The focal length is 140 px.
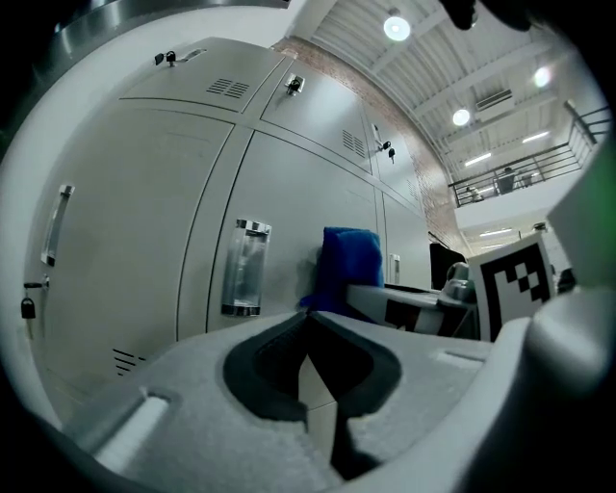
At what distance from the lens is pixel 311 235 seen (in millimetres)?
197

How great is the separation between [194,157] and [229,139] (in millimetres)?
55

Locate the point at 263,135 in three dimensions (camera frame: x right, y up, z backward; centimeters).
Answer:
(-6.9, 16.8, -18.6)

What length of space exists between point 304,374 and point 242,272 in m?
0.158

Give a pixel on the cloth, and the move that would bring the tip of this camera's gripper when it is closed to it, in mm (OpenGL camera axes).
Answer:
[347,270], offset (34, 26, -42)

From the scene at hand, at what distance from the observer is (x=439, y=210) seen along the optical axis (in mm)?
2006

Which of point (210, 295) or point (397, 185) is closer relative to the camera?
point (210, 295)

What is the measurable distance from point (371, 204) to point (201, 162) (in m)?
0.292

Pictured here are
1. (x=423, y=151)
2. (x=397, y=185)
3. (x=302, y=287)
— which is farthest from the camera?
(x=423, y=151)

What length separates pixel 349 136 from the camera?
294 millimetres

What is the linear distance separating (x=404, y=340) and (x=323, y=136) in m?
0.327

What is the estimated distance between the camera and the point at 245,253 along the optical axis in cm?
15.3

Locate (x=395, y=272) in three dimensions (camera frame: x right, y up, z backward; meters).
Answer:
(0.186, -0.059, -0.284)

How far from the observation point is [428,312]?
88mm

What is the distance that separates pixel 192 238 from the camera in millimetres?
128

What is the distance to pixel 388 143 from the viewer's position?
1.111 feet

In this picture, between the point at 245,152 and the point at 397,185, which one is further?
the point at 397,185

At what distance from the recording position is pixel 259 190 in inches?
6.74
